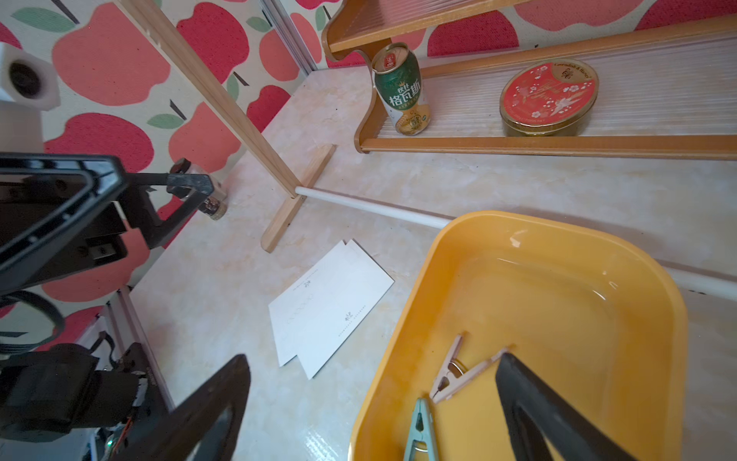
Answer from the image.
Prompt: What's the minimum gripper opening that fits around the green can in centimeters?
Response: 6.0

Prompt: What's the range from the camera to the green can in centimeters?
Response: 34.7

